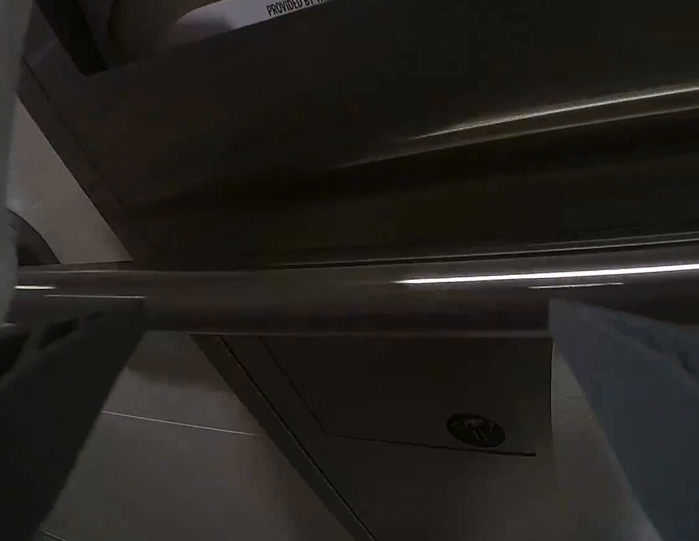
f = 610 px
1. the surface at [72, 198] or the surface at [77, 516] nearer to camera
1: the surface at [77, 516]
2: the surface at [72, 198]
2
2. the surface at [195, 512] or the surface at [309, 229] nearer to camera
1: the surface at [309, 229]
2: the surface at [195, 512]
1
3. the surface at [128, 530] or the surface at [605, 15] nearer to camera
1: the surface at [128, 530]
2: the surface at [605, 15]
2
